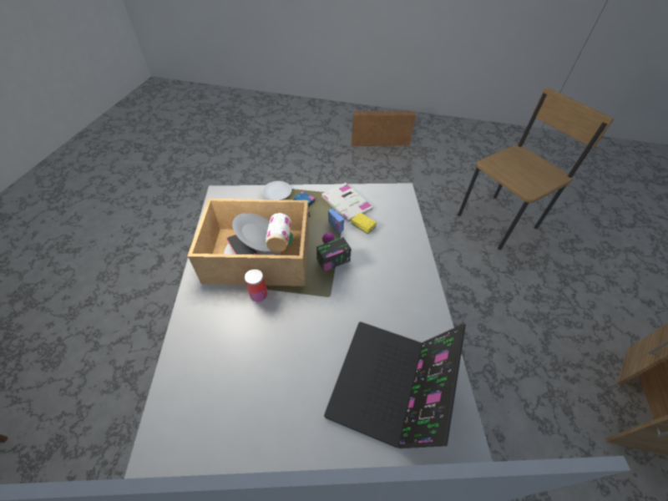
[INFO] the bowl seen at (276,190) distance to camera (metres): 1.70
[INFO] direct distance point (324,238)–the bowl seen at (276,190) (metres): 0.42
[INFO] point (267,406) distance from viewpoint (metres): 1.07
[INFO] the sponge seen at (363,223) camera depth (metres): 1.53
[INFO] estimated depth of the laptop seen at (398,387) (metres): 1.10
